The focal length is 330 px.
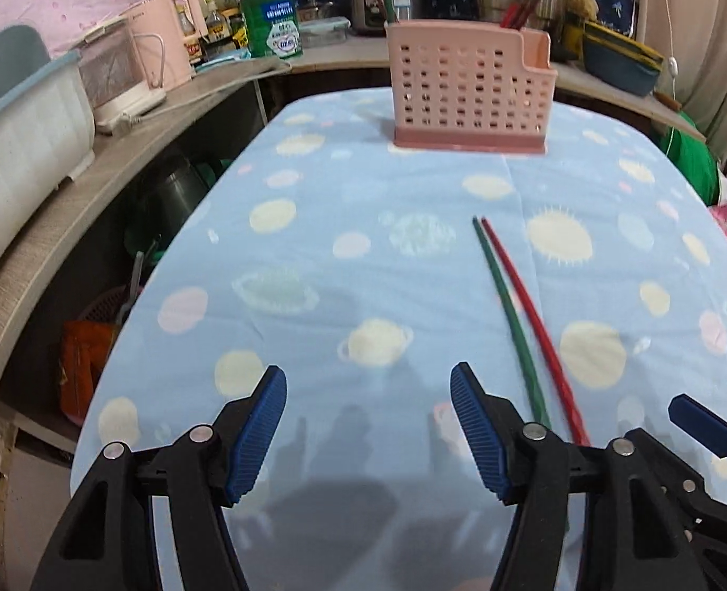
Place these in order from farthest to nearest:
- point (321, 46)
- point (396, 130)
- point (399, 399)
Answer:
1. point (321, 46)
2. point (396, 130)
3. point (399, 399)

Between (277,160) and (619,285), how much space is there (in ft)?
1.252

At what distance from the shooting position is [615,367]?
16.6cm

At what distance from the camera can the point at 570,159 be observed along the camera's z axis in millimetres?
310

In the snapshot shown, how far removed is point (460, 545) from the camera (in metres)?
0.122

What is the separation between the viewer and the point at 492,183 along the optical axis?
0.287m

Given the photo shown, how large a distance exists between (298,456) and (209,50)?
3.318 ft

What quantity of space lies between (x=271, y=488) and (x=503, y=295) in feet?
0.627

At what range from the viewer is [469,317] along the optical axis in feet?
0.673

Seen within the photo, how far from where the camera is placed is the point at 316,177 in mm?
322

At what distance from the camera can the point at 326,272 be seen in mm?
240

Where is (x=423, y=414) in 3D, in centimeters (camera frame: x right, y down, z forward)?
(3.3, 6.7, 17.1)

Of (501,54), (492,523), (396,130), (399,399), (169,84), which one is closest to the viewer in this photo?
(492,523)

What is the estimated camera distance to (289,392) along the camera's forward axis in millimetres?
186

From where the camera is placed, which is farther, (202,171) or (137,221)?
(202,171)

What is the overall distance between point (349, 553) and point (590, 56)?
3.295ft

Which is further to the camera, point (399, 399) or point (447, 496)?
point (399, 399)

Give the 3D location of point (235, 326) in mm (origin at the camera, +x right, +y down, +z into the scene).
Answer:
(-91, 22, 218)

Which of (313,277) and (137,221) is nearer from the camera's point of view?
(313,277)

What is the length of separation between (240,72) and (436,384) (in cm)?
63.2

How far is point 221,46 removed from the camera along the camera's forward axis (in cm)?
64.6

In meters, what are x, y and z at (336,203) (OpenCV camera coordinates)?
(-0.025, -0.084, 0.289)

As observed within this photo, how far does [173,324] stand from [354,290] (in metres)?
0.146
